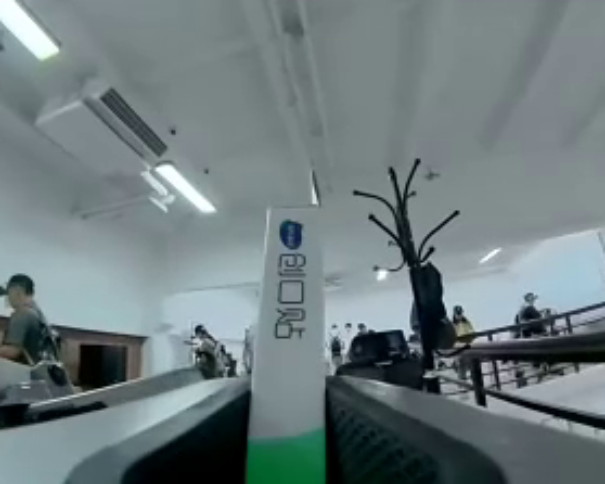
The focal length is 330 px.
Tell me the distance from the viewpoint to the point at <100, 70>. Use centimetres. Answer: 252 cm or so.
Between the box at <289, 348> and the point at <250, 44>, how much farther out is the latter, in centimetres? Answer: Around 267 cm deeper.
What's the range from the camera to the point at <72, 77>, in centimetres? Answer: Close to 248 cm.
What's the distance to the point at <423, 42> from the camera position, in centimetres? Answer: I'd estimate 300 cm.
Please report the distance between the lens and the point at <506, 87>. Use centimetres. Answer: 364 cm or so.
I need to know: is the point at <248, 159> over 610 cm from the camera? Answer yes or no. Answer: no
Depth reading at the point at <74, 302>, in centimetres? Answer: The depth is 376 cm.
